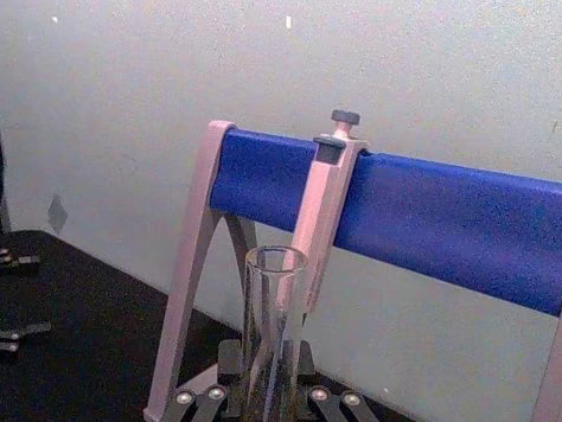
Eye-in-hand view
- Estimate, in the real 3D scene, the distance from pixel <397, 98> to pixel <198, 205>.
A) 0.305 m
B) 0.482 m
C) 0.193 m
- C)
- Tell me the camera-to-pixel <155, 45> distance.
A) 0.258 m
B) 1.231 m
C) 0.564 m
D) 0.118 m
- C)
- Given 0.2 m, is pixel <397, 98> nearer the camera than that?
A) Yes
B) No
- B)
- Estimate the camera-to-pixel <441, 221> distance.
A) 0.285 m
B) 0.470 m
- A)
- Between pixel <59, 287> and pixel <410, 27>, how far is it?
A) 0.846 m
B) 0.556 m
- B)
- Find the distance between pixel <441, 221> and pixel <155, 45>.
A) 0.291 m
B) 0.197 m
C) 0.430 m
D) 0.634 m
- C)
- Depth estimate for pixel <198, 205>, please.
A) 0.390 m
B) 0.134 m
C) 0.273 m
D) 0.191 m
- A)
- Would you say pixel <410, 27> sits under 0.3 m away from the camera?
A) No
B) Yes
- A)
